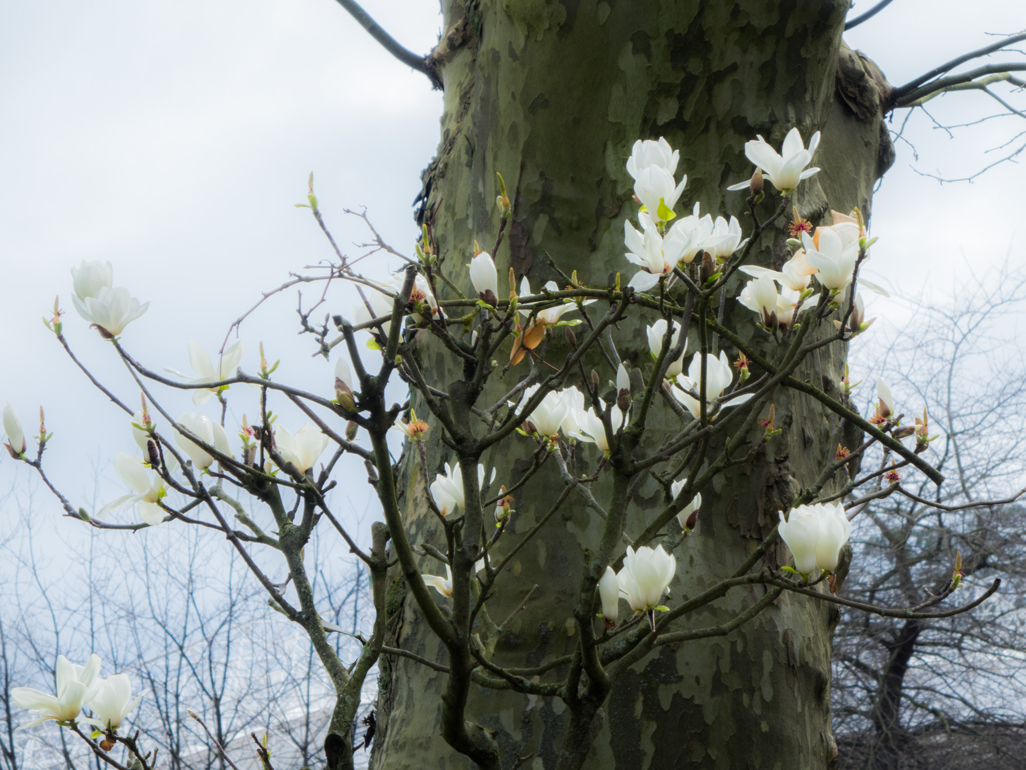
**Looking at this picture, how long is the white petal cluster located at (79,696)? Tell me briefly.**
Estimated 0.17 m.

**How much distance lies between the white petal cluster located at (79,696) and the white magnolia flower located at (783,161), point to point? Answer in a sentence.**
My estimate is 1.10 m.

**I want to know how far the white petal cluster located at (79,696) is from the camera. Tell me briefly.**
Approximately 1.36 m.

